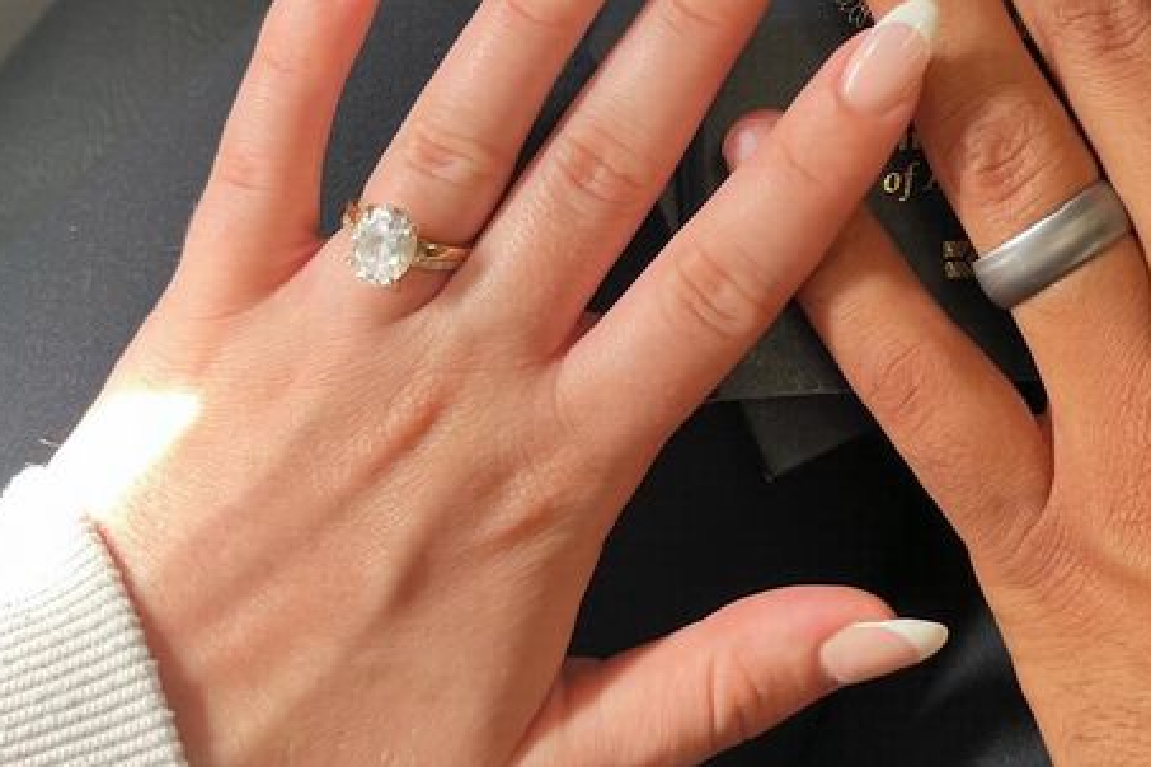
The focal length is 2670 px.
- How distant is the silver wedding band @ (x=1053, y=247) from pixel (x=425, y=326) (metres)? Leave out the unit.
= 0.092
- distance from pixel (x=964, y=1) to pixel (x=390, y=450) (metres)? Leave out the unit.
= 0.106
- depth of pixel (x=964, y=1)
[metres] Leave out the unit.
= 0.389
